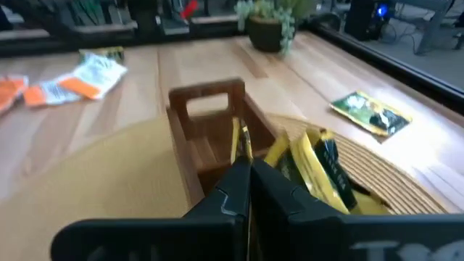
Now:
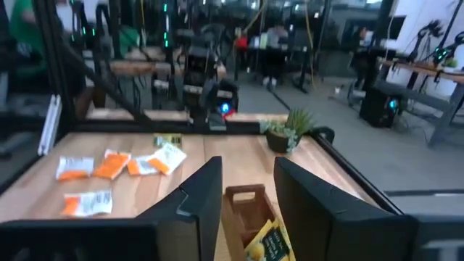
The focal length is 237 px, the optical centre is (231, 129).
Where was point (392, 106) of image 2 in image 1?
[380, 13]
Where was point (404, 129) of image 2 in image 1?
[392, 39]
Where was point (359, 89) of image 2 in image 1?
[343, 2]
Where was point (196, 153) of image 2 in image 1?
[145, 67]
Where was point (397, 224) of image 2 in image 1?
on the gripper
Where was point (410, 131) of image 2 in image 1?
[398, 41]
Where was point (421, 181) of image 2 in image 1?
hidden
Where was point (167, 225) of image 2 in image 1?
on the gripper
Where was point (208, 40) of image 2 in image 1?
out of view
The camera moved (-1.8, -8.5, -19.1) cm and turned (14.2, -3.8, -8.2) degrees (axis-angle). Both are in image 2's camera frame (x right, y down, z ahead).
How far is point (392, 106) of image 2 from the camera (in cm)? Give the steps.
Same point in image 1: (380, 13)
Lens distortion: small
Corrected for the turn = (380, 13) rotated by (-14.2, 3.8, 8.2) degrees = (401, 98)
Parallax in x = 401 - 392 = 9 px, too small to triangulate
Depth by eye ≈ 306.1 cm
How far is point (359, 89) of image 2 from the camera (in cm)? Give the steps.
Same point in image 1: (343, 2)
Lens distortion: small
Corrected for the turn = (343, 2) rotated by (-14.2, 3.8, 8.2) degrees = (364, 84)
Parallax in x = 364 - 359 = 5 px, too small to triangulate
Depth by eye ≈ 397.6 cm
